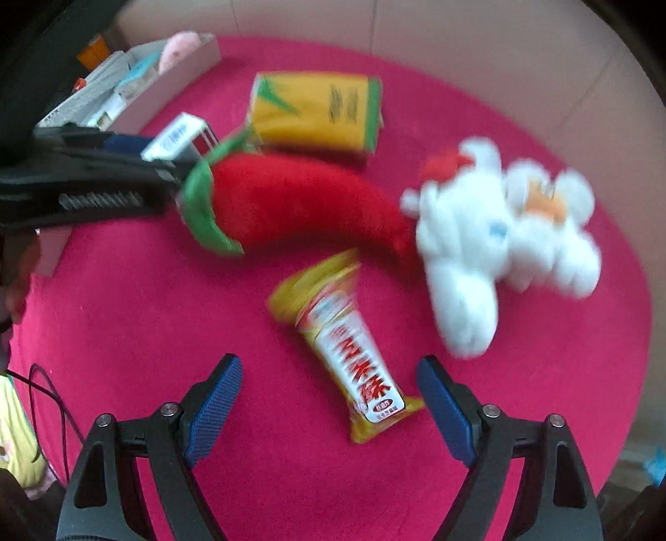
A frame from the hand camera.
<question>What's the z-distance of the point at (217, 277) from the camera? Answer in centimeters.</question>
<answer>13.8 centimetres</answer>
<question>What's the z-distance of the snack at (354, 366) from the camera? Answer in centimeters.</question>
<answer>10.7 centimetres</answer>
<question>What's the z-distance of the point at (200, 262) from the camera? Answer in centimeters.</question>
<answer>14.0 centimetres</answer>
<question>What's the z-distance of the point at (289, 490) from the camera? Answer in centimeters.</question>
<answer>11.0 centimetres</answer>
